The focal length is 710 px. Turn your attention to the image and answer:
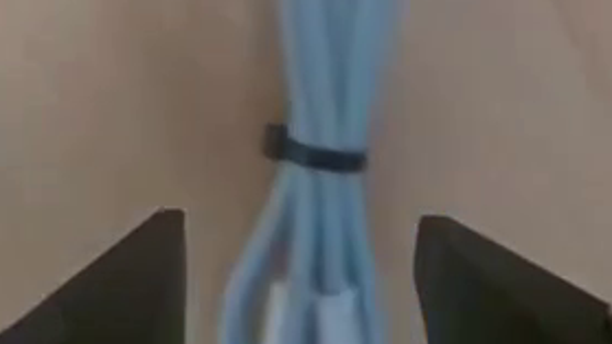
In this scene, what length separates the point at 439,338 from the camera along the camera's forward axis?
9.5 cm

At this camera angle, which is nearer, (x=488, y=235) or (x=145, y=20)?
(x=145, y=20)

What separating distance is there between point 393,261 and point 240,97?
42 mm

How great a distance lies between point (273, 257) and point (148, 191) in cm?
2.5

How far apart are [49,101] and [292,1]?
4.5 cm

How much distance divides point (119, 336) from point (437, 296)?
44 millimetres

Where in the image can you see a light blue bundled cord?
[330,167]

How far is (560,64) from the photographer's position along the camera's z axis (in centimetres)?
13.5

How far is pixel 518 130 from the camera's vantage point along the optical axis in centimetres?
13.6

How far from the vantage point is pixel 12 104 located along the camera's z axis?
0.117 metres

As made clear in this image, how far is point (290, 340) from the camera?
0.124m

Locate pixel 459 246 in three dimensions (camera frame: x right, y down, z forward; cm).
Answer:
(2.0, 1.0, 9.6)

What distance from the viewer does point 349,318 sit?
4.83 inches

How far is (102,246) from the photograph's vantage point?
4.92 inches

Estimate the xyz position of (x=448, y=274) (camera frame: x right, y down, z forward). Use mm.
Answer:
(18, 13, 92)

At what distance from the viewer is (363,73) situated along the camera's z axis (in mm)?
116
